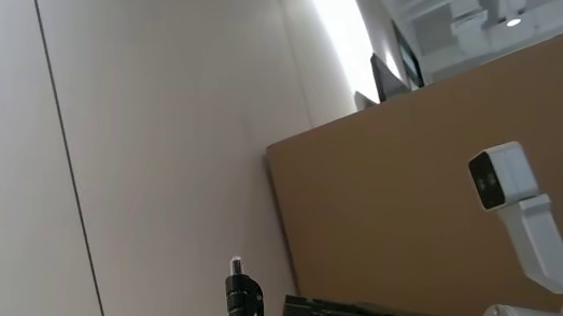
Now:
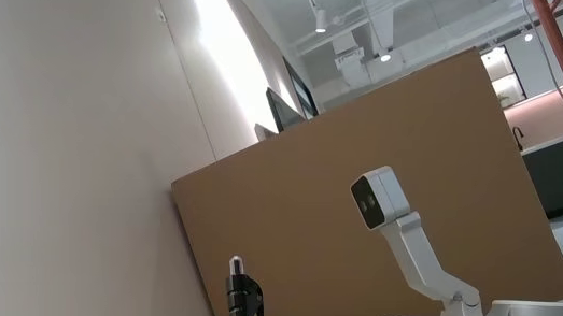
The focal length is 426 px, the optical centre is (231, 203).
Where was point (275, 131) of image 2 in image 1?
[375, 101]
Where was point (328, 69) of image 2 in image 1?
[442, 35]
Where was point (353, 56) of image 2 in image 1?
[474, 20]
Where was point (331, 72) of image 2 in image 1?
[444, 38]
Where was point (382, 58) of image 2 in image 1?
[509, 23]
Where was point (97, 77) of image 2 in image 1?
[203, 38]
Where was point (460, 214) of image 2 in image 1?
out of view
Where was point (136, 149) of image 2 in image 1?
[235, 112]
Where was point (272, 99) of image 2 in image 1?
[377, 66]
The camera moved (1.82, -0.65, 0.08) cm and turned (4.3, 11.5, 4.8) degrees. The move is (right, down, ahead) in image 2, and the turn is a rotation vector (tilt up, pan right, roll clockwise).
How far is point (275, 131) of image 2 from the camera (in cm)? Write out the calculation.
Match in image 1: (375, 101)
Lens distortion: small
With the camera's turn undone = (375, 101) rotated by (-4.3, -11.5, -4.8) degrees = (276, 130)
Disparity in x = 276 - 275 = 1 px, too small to triangulate
Depth ≈ 227.8 cm
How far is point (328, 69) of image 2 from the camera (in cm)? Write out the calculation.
Match in image 1: (442, 35)
Lens distortion: small
With the camera's turn undone = (442, 35) rotated by (-4.3, -11.5, -4.8) degrees = (328, 69)
Disparity in x = 328 - 328 = 0 px, too small to triangulate
Depth ≈ 399.7 cm
